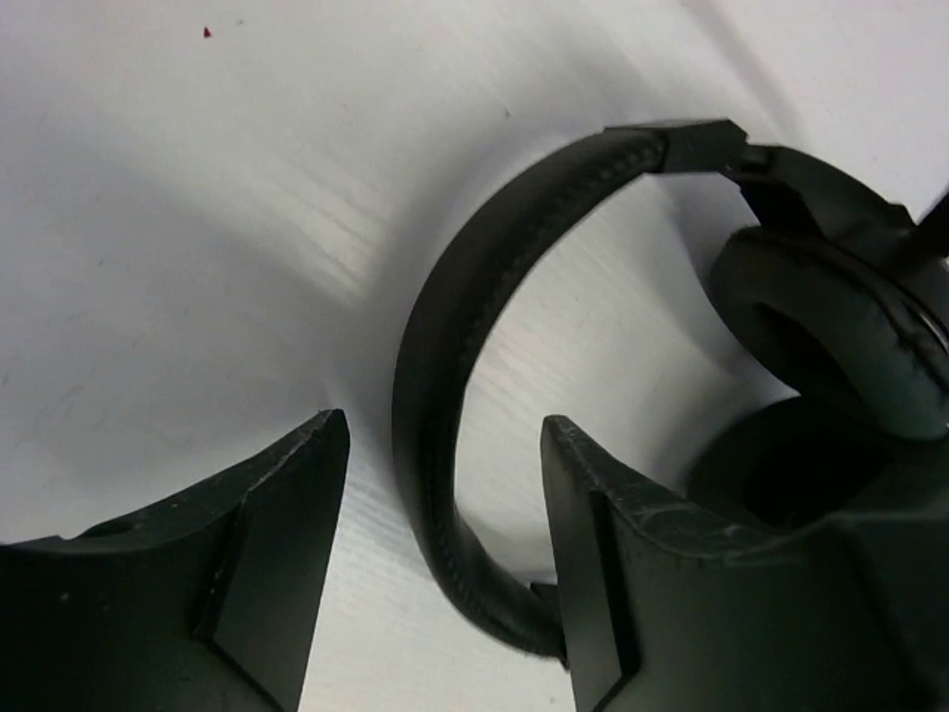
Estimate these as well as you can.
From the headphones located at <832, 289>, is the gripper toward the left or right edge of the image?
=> Left.
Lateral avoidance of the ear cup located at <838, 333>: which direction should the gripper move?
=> Left.
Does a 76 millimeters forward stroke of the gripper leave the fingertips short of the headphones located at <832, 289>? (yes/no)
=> No.
